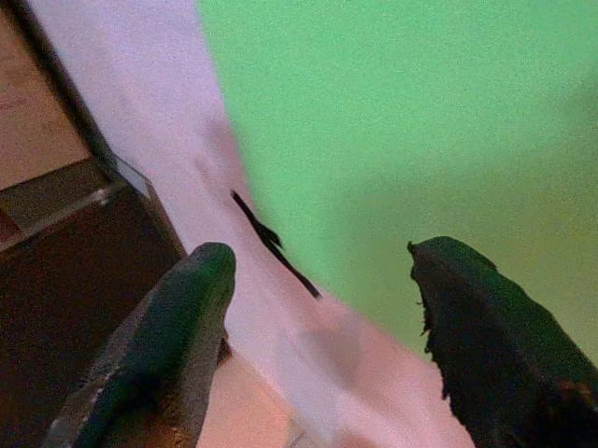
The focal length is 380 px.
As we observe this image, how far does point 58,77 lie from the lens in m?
0.581

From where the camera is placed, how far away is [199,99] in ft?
0.820

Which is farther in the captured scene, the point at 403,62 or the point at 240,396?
the point at 240,396

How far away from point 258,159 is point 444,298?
16.8cm

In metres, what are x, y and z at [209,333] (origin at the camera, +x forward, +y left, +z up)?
(0.076, 0.018, -0.023)

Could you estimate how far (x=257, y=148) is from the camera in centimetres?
22.7

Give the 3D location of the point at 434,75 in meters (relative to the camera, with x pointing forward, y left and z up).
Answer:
(0.115, -0.042, 0.045)

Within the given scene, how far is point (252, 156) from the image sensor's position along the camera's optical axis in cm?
23.7

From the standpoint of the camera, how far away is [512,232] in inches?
4.88

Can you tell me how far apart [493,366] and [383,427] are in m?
0.336

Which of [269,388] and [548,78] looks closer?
[548,78]

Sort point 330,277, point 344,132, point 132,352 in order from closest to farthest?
point 132,352 → point 344,132 → point 330,277

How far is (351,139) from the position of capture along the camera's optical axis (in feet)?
0.521

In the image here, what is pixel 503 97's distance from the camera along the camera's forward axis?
0.103m

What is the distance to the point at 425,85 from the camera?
119 mm

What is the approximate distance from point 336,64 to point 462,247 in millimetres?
87

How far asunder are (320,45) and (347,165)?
5.2 centimetres

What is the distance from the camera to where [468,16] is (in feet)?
0.324

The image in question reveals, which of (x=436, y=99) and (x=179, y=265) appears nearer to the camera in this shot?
(x=179, y=265)

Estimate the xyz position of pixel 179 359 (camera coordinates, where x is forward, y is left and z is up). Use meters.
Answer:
(0.062, 0.019, -0.023)

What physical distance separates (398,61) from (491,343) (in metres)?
0.092

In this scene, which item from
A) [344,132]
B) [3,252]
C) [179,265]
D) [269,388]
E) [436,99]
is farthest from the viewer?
[269,388]

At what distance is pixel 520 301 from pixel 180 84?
250 mm
